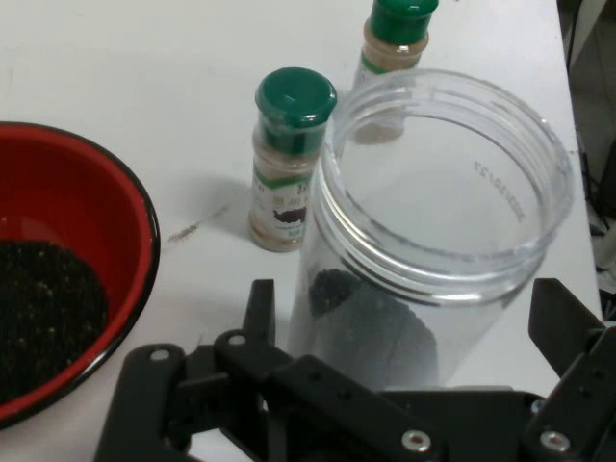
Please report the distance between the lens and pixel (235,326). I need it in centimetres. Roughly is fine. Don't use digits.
Thirty centimetres.

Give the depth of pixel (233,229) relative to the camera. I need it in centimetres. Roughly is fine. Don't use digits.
Thirty-four centimetres.

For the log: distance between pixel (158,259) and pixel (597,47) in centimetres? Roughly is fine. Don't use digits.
One hundred forty-two centimetres.

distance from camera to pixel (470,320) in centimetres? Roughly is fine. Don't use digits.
Fifteen centimetres.

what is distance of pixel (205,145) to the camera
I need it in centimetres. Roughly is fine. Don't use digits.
Thirty-seven centimetres.

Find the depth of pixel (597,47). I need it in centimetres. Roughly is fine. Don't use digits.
One hundred thirty-eight centimetres.

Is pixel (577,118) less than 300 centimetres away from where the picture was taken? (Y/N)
Y.

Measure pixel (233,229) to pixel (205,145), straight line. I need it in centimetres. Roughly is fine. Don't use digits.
Seven centimetres.

